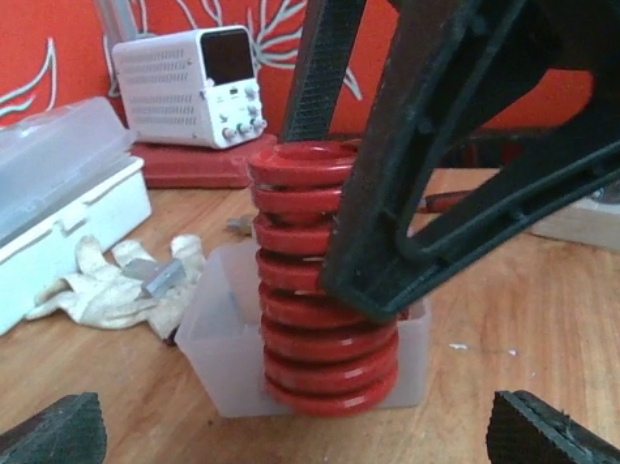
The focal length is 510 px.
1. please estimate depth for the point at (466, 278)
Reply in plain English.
Depth: 41.2 centimeters.
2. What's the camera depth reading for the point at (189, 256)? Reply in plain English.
Close to 48.9 centimeters.
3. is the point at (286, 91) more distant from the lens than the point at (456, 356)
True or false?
True.
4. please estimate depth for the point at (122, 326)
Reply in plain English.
The depth is 42.6 centimeters.
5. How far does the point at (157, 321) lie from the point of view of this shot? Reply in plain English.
Looks like 41.6 centimeters.
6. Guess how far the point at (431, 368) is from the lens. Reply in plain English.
It's 33.3 centimeters away.
